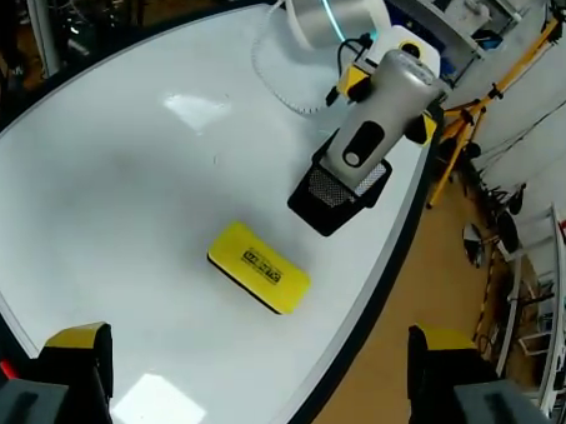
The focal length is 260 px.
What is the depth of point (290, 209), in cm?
33.7
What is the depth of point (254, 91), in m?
0.408
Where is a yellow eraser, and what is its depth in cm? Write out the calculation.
Pixel: (238, 253)
Edges: (219, 237), (299, 300)
Size in pixels = √((299 - 219)² + (300 - 237)²) = 102 px
True size ≈ 10.8 cm
Depth = focal length × true size / size in pixels = 260 × 10.8 / 102 = 27.5 cm
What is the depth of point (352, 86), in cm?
18.0
